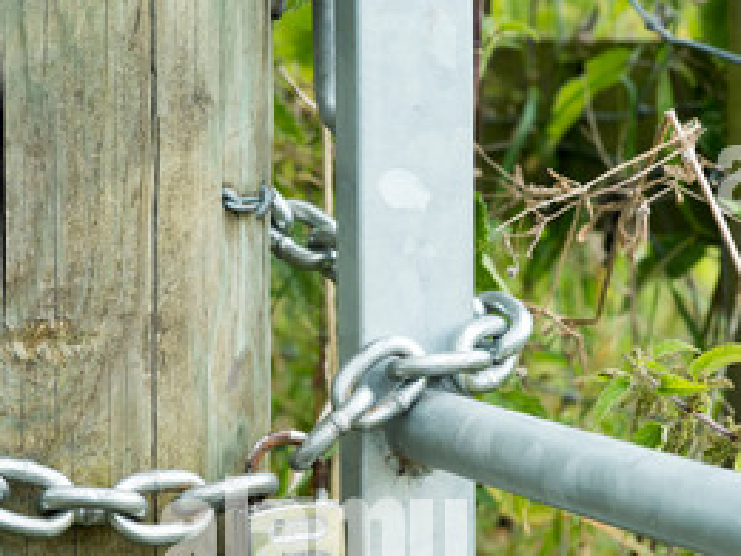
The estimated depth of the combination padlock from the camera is 112 centimeters.
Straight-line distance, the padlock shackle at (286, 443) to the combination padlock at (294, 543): 6 centimeters.
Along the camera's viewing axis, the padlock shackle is 116 centimeters out.
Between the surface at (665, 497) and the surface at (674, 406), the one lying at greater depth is the surface at (674, 406).
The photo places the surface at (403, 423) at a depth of 114 centimeters.
